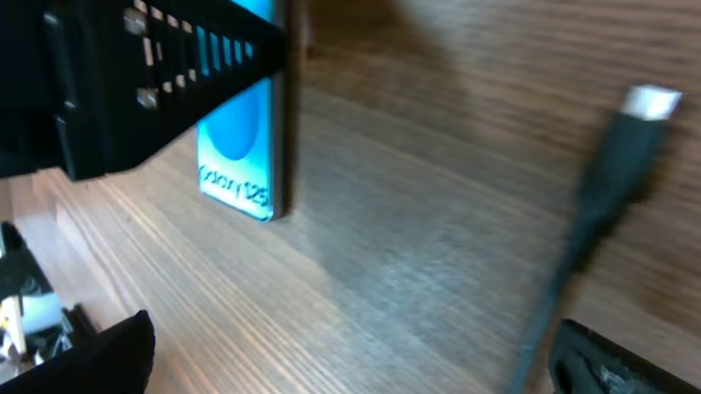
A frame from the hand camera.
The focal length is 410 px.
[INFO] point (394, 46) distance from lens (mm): 138
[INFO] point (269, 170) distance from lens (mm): 184
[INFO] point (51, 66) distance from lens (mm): 105
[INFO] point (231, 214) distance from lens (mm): 228
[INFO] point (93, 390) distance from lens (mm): 75
